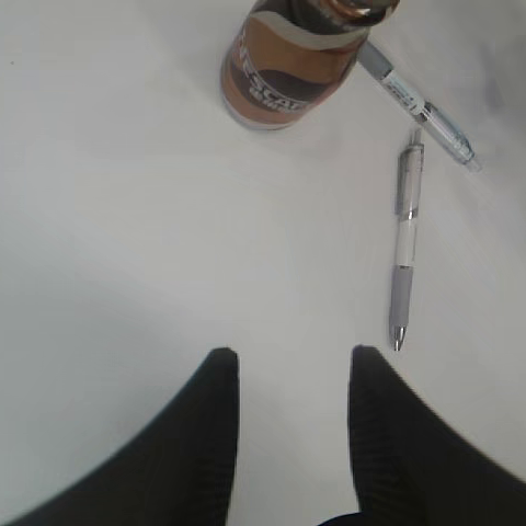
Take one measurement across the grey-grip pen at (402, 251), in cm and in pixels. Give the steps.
True size ≈ 15.0 cm
Edges: (394, 347), (414, 130)
Size in the image = √((414 − 394)² + (347 − 130)²) = 218 px
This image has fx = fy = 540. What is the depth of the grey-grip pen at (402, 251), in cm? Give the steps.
Depth = focal length × true size ÷ size in the image = 540 × 15.0 ÷ 218 = 37.2 cm
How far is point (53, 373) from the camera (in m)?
0.29
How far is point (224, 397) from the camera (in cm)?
9.6
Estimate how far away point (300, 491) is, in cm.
33.3
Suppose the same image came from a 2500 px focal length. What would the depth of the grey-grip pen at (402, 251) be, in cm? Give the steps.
Depth = focal length × true size ÷ size in the image = 2500 × 15.0 ÷ 218 = 172.0 cm
